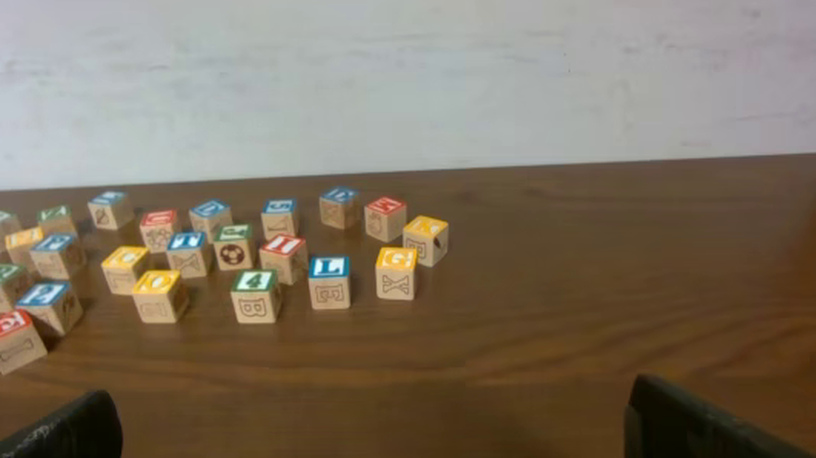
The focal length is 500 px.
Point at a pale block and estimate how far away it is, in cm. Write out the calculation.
Position in the image: (255, 294)
Endpoints: (255, 271), (255, 323)
Apparent size = 323 − 271 = 52 px
True size ≈ 4.0 cm
Depth = focal length × true size ÷ apparent size = 500 × 4.0 ÷ 52 = 38.5 cm
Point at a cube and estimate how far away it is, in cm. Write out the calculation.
Position in the image: (6, 334)
Endpoints: (0, 318), (23, 365)
Apparent size = √((23 − 0)² + (365 − 318)²) = 52 px
True size ≈ 3.7 cm
Depth = focal length × true size ÷ apparent size = 500 × 3.7 ÷ 52 = 35.6 cm
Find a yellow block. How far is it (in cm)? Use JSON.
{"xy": [395, 258], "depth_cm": 39.5}
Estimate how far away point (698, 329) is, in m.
0.351
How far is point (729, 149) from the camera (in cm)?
60.7
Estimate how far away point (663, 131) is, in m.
0.597
